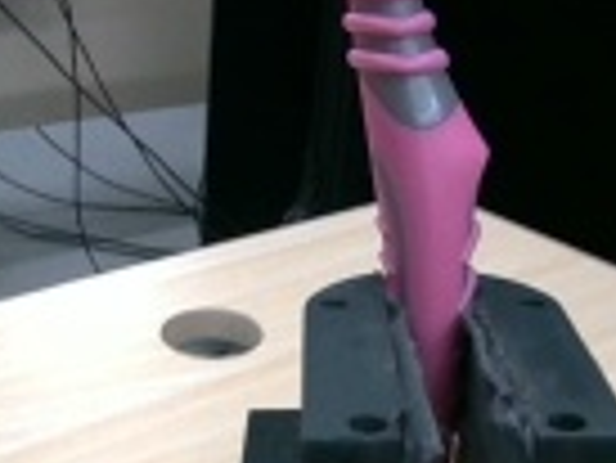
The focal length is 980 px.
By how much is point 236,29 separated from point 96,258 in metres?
0.72

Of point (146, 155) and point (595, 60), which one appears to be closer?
point (595, 60)

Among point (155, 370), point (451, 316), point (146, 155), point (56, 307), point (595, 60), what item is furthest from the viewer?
point (146, 155)

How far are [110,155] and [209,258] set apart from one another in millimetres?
1580

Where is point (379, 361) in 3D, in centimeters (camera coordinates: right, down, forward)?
(0.7, 1.2, 8.9)

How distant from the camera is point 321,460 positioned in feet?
0.25

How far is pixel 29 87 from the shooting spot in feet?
5.53

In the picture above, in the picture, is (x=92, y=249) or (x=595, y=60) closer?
(x=595, y=60)

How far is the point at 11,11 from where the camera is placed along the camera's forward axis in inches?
63.38

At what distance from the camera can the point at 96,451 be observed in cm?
38.5

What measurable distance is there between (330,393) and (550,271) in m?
0.52

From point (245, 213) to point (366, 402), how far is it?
1.42 m

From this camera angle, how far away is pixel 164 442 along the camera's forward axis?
393 mm

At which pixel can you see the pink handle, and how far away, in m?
[424,209], 0.094 m

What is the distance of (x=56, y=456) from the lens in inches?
14.94

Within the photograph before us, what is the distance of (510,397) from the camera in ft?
0.28

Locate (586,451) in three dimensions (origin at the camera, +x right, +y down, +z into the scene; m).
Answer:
(0.022, 0.017, 0.075)

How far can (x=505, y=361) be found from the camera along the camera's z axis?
89 mm
